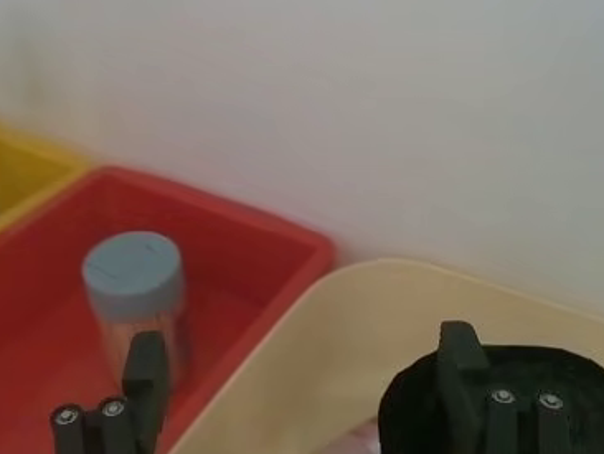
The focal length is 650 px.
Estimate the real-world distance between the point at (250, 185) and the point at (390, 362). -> about 14 cm
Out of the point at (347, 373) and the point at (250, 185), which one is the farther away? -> the point at (250, 185)
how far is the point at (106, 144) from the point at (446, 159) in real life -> about 27 cm
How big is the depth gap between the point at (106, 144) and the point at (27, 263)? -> about 9 cm
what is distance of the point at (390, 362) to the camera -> about 36 cm
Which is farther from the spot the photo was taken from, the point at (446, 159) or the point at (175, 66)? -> the point at (175, 66)
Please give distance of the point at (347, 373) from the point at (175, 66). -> about 21 cm
